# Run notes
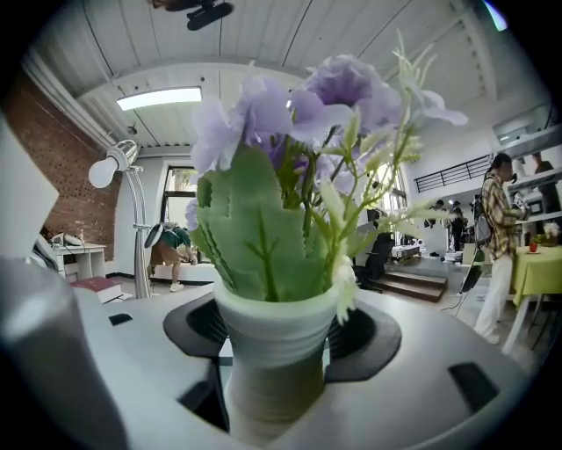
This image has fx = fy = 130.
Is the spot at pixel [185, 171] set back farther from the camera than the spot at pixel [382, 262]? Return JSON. {"estimate": true}
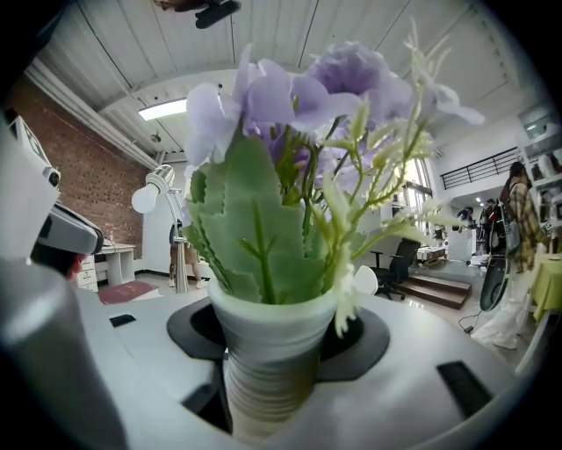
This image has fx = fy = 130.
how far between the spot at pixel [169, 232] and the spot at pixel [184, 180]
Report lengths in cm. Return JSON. {"estimate_cm": 124}
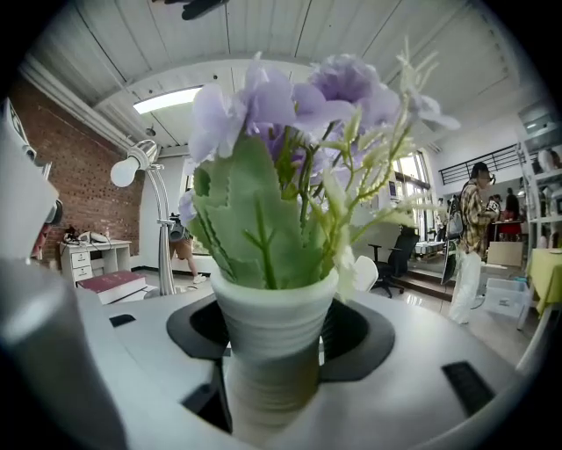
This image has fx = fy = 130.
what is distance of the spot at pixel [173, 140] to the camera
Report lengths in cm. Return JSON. {"estimate_cm": 214}
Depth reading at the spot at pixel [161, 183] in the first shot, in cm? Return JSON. {"estimate_cm": 225}
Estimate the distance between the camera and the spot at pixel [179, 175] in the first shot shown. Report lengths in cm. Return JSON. {"estimate_cm": 254}
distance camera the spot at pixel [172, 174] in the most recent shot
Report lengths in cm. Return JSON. {"estimate_cm": 244}
